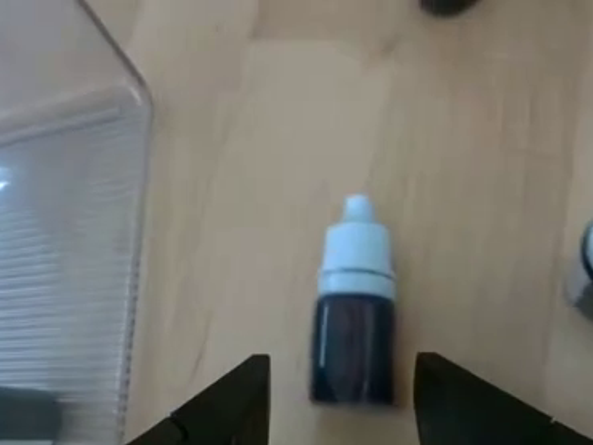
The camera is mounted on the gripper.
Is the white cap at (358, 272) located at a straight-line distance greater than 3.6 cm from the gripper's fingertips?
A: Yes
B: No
B
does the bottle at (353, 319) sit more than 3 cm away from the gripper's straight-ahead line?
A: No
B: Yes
A
